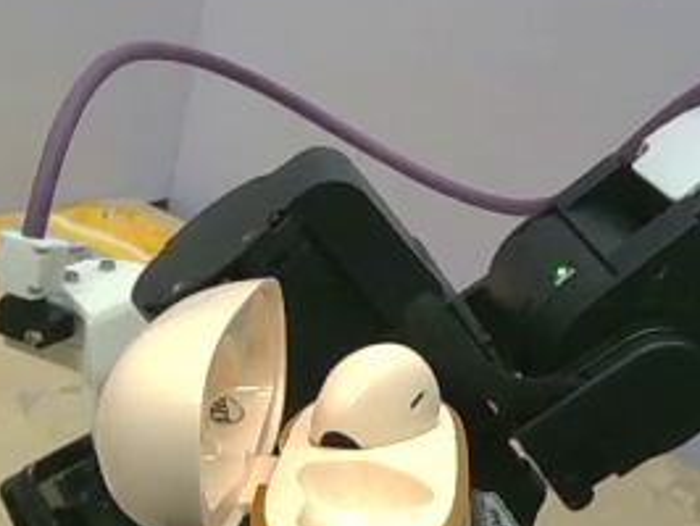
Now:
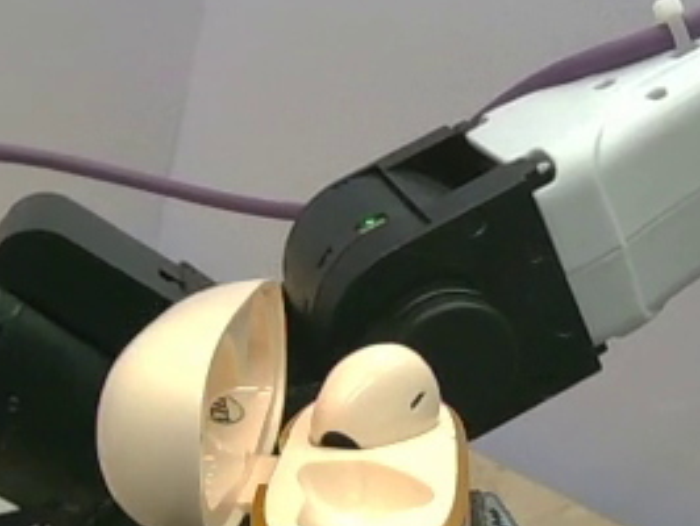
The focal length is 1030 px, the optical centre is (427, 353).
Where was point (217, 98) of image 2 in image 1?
[232, 17]
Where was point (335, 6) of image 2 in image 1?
out of view
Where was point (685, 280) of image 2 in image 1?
moved
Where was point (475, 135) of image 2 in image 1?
moved
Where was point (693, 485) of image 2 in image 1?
out of view
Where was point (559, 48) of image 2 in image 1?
out of view
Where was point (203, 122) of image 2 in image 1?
[220, 42]
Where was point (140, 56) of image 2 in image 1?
out of view
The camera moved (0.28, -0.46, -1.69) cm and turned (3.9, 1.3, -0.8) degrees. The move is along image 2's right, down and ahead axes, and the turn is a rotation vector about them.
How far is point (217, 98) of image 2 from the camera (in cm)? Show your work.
In image 1: (232, 17)
Lens distortion: small
Without the rotation = (232, 17) rotated by (-3.9, -1.3, 0.8) degrees = (216, 89)
Parallax in y = 89 - 98 = -9 px, too small to triangulate
Estimated depth ≈ 96.2 cm
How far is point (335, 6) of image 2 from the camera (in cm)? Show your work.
In image 1: out of view, so can't triangulate
Estimated depth ≈ 88.5 cm
